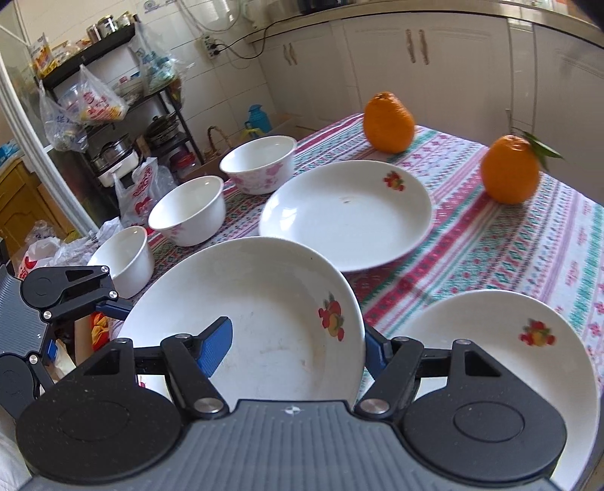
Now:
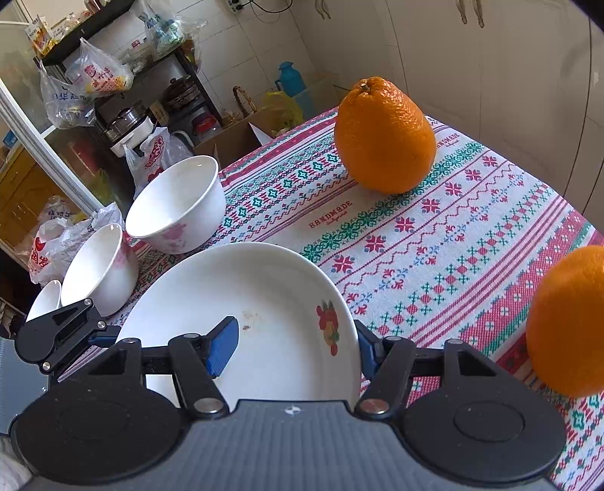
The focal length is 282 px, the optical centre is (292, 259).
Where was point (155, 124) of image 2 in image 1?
[141, 157]
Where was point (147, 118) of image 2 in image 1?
[133, 151]
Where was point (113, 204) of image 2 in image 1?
[116, 219]
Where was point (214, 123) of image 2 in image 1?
[194, 159]
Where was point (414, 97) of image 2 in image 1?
hidden
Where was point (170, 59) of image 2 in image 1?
[154, 97]
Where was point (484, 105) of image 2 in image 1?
[429, 127]
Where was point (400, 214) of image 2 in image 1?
[402, 160]
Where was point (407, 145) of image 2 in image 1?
[403, 123]
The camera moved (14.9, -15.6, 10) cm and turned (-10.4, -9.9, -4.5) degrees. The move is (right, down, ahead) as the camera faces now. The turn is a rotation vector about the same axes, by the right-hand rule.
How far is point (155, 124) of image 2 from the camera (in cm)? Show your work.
Same point in image 1: (141, 157)
Lens distortion: too large to triangulate
Depth ≈ 118.0 cm
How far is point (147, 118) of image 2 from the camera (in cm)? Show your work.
Same point in image 1: (133, 151)
Lens distortion: too large to triangulate
Depth ≈ 111.5 cm
